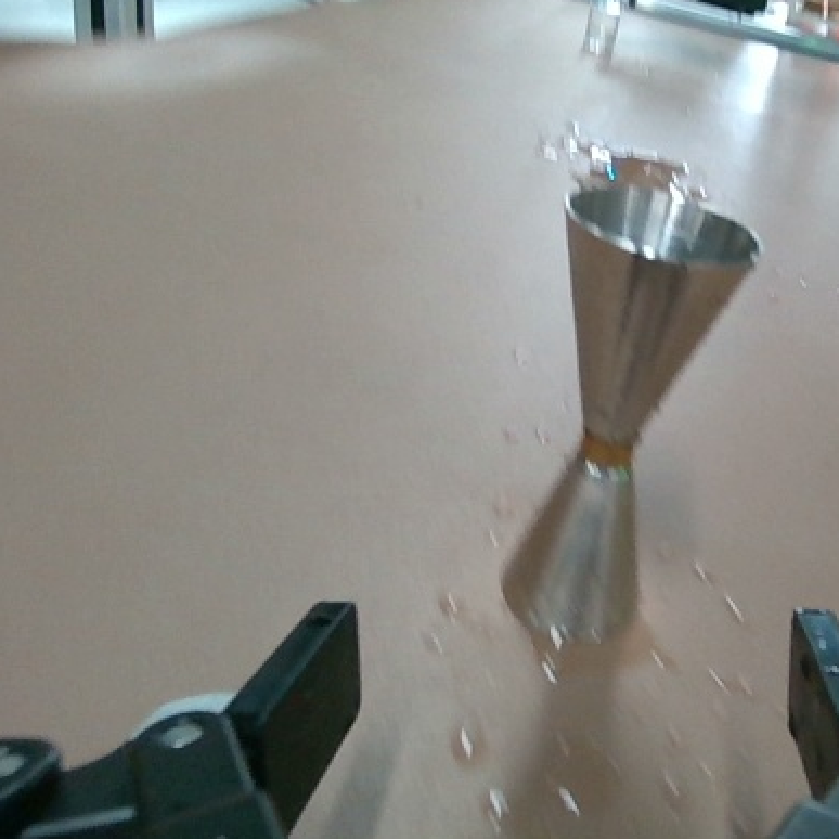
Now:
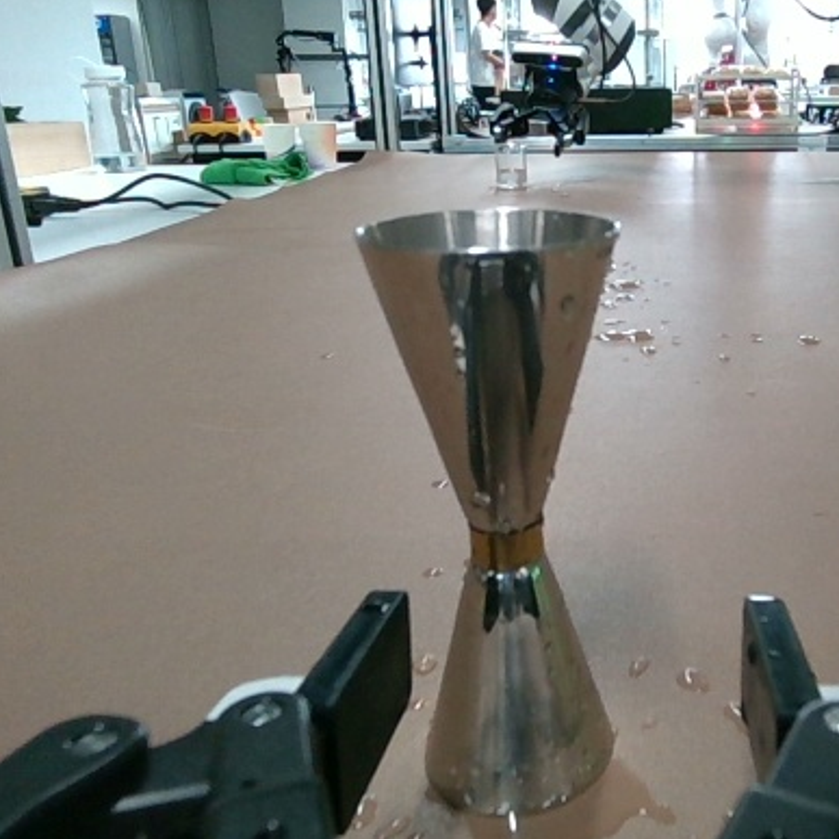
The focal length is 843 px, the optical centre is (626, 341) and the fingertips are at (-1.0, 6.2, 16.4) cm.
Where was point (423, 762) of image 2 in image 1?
[499, 579]
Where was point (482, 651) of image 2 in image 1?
[568, 521]
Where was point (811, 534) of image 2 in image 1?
[815, 478]
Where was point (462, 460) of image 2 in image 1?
[607, 393]
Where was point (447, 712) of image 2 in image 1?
[528, 553]
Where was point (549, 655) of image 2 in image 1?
[616, 537]
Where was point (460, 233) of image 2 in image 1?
[636, 216]
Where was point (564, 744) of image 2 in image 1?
[611, 601]
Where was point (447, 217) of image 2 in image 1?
[629, 196]
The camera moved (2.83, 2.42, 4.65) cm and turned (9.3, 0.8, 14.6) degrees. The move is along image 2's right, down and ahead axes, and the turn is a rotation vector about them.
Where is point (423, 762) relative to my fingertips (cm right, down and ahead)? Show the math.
Match in image 1: (499, 579)
Lens distortion: small
Without the rotation = (499, 579) rotated by (-9.3, -0.8, -14.6) degrees = (565, 763)
Parallax in x = 565 - 423 = 142 px
Pixels from centre = 565 - 626 = -61 px
Depth = (focal length · move right - pixels from centre · move ahead) / parallax = (843 · 2.83 - (-61) · 4.65) / 142 = (2385.69 - (-283.65)) / 142 = 2669.34 / 142 = 18.8 cm
Right of the camera = (x - centre x) · depth / focal length = (423 - 626) · 18.8 / 843 = -4.5 cm
Down from the camera = (y - centre y) · depth / focal length = (762 - 341) · 18.8 / 843 = 9.4 cm
From the fingertips = (right, down, depth) - fingertips = (-4.5, 9.4, 18.8) - (-1.0, 6.2, 16.4) = (-3.5, 3.2, 2.4) cm
Between the fingers? no
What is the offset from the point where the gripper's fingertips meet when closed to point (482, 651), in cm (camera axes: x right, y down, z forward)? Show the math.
Match in image 1: (568, 521)
Lens distortion: small
Without the rotation = (568, 521) rotated by (-9.3, -0.8, -14.6) degrees = (621, 680)
Parallax in x = 621 - 482 = 139 px
Pixels from centre = 621 - 626 = -5 px
Depth = (focal length · move right - pixels from centre · move ahead) / parallax = (843 · 2.83 - (-5) · 4.65) / 139 = (2385.69 - (-23.25)) / 139 = 2408.94 / 139 = 17.3 cm
Right of the camera = (x - centre x) · depth / focal length = (482 - 626) · 17.3 / 843 = -3.0 cm
Down from the camera = (y - centre y) · depth / focal length = (651 - 341) · 17.3 / 843 = 6.4 cm
From the fingertips = (right, down, depth) - fingertips = (-3.0, 6.4, 17.3) - (-1.0, 6.2, 16.4) = (-2.0, 0.2, 0.9) cm
Between the fingers? maybe
